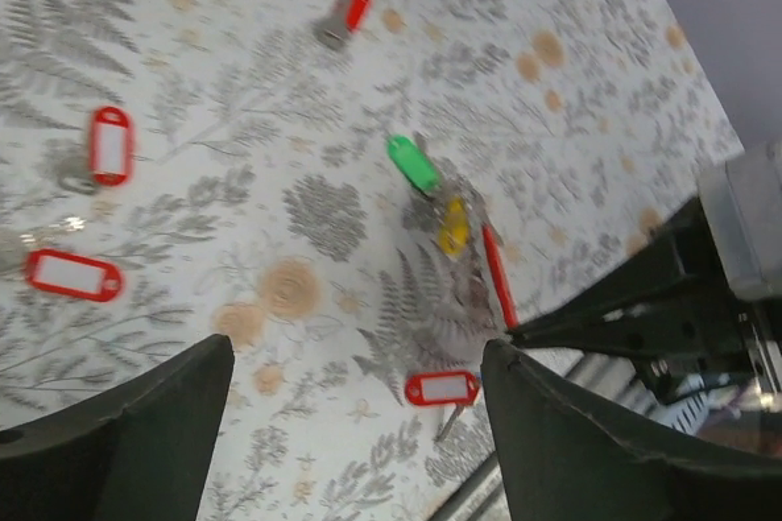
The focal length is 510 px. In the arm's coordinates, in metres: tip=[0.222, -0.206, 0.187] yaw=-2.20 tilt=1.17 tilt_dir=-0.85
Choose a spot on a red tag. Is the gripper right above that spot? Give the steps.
Red tag: pixel (112, 131)
Going straight down, the gripper lands at: (220, 380)
Error right in the picture ≈ -0.073 m
Error up in the picture ≈ 0.139 m
Picture right, in the arm's axes = (cos(yaw), sin(yaw)) = (cos(-2.20), sin(-2.20)) = (-0.589, -0.808)
Picture up, in the arm's axes = (-sin(yaw), cos(yaw)) = (0.808, -0.589)
Move = error right × picture right + error up × picture up = -0.073 × (-0.589, -0.808) + 0.139 × (0.808, -0.589) = (0.155, -0.023) m
New position = tip + move = (0.222, -0.206) + (0.155, -0.023) = (0.377, -0.229) m
Distance to move = √(0.155² + (-0.023)²) = 0.157 m
Lined up (within 0.02 m)? 0.157 ≥ 0.02, so no
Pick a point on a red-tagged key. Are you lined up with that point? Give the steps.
Red-tagged key: pixel (53, 271)
Going straight down, the gripper lands at: (220, 380)
Error right in the picture ≈ -0.092 m
Error up in the picture ≈ 0.053 m
Picture right, in the arm's axes = (cos(yaw), sin(yaw)) = (cos(-2.20), sin(-2.20)) = (-0.589, -0.808)
Picture up, in the arm's axes = (-sin(yaw), cos(yaw)) = (0.808, -0.589)
Move = error right × picture right + error up × picture up = -0.092 × (-0.589, -0.808) + 0.053 × (0.808, -0.589) = (0.097, 0.043) m
New position = tip + move = (0.222, -0.206) + (0.097, 0.043) = (0.319, -0.163) m
Distance to move = √(0.097² + 0.043²) = 0.106 m
Lined up (within 0.02 m)? 0.106 ≥ 0.02, so no
